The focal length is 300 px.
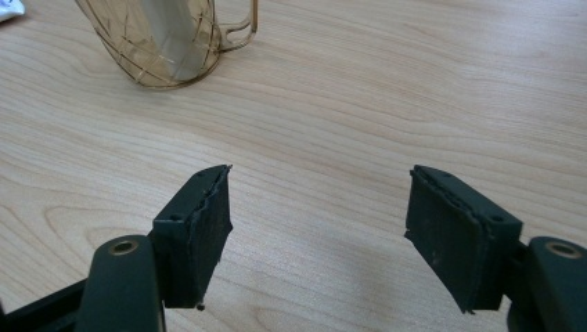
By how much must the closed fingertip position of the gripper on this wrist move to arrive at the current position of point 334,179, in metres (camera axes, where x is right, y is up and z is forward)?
(0.013, 0.000, 0.044)

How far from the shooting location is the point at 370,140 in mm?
170

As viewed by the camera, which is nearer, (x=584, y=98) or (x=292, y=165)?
(x=292, y=165)

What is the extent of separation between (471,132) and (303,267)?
0.123m

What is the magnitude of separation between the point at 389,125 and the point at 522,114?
8.1 cm

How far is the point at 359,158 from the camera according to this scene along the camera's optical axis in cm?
16.3

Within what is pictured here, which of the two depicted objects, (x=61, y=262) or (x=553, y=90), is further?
(x=553, y=90)

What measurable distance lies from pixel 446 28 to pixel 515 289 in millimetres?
220

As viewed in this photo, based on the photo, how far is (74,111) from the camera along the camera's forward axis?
0.616 feet

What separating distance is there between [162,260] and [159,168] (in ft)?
0.349

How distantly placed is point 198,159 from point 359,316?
0.110 metres

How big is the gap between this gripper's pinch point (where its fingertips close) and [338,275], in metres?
0.046

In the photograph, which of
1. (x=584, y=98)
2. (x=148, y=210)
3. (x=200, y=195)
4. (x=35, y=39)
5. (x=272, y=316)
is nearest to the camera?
(x=200, y=195)

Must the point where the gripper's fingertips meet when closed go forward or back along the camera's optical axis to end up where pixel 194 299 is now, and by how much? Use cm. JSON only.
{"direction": "back", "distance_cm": 4.2}

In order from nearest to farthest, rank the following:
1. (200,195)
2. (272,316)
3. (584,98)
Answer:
(200,195) → (272,316) → (584,98)

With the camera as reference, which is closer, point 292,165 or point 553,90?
point 292,165

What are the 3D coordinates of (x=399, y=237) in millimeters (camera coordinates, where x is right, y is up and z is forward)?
(49, -33, 138)

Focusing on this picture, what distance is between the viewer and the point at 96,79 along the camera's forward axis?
8.03 inches

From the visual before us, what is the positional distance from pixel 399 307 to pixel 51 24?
12.58 inches

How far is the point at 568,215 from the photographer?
14.2 centimetres

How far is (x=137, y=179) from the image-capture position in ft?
0.521

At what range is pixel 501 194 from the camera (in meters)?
0.149

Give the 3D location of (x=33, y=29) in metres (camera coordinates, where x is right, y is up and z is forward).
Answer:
(-0.207, 0.109, 0.239)

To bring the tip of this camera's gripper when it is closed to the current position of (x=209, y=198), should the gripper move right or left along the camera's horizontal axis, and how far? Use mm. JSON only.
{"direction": "left", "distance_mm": 31}

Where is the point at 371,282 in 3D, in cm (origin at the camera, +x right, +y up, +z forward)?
(3.4, -5.0, 12.8)

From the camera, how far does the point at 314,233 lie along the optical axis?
141 millimetres

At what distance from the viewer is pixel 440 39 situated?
22.0 centimetres
